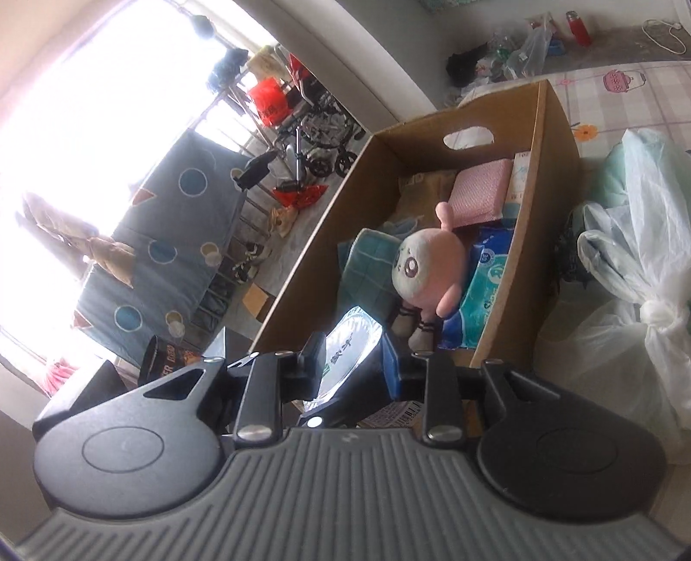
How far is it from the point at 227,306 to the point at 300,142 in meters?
1.36

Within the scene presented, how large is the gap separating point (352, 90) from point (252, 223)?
4.338 ft

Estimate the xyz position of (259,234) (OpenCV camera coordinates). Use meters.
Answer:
(-0.696, -0.214, 2.450)

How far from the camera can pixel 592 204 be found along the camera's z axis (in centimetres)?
18.0

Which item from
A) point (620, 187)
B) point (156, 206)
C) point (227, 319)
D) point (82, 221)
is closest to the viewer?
point (620, 187)

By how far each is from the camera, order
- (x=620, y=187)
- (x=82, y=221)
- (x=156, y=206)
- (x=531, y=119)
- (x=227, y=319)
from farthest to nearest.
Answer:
(x=227, y=319) → (x=156, y=206) → (x=82, y=221) → (x=531, y=119) → (x=620, y=187)

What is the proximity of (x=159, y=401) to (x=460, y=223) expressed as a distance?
364mm

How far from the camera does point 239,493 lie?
4.0 centimetres

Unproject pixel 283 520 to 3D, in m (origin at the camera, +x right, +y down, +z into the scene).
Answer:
(-0.010, 0.038, 0.036)

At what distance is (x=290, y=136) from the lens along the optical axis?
2.00 m

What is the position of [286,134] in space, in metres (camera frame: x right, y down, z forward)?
(-0.417, -0.838, 2.004)

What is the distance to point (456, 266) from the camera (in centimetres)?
30.2

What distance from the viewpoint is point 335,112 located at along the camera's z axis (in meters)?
1.83

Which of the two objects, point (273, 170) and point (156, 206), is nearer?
point (156, 206)

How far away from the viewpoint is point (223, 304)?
2.35 meters

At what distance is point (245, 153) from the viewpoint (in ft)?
7.76

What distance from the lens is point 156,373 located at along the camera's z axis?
29.00 inches

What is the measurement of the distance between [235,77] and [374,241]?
7.615ft

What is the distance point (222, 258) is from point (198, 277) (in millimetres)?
232

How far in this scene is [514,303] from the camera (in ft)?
0.60

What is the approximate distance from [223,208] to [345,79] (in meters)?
1.30
